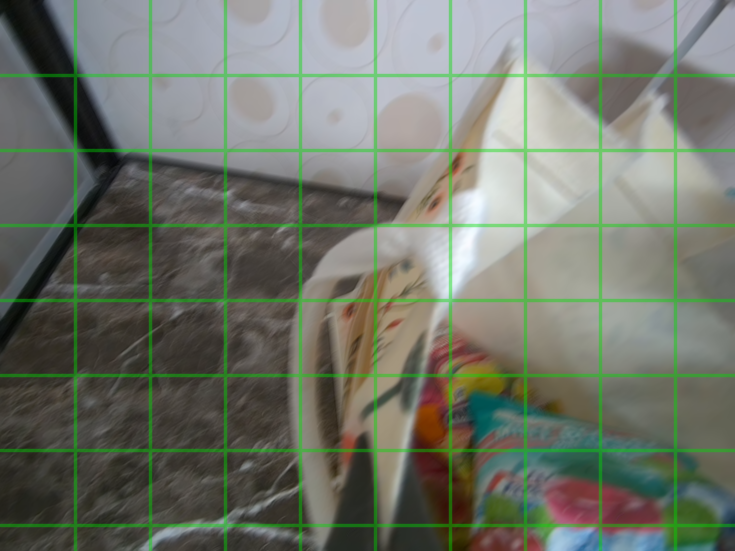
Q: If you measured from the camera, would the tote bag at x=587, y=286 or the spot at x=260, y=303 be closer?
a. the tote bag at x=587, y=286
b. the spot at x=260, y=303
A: a
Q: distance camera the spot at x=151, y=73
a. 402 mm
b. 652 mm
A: a
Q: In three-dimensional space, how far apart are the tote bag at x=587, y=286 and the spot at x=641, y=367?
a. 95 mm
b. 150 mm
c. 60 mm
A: c
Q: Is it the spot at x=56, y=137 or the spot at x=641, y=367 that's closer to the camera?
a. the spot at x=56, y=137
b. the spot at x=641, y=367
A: b
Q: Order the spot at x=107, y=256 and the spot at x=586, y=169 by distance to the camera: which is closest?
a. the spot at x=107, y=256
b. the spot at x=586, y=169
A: b
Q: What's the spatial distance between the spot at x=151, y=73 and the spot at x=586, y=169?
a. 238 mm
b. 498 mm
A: b
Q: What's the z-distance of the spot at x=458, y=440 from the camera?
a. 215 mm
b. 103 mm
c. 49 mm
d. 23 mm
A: a
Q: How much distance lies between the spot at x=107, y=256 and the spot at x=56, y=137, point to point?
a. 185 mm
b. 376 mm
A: a
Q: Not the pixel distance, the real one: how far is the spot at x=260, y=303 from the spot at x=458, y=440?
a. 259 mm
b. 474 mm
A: a
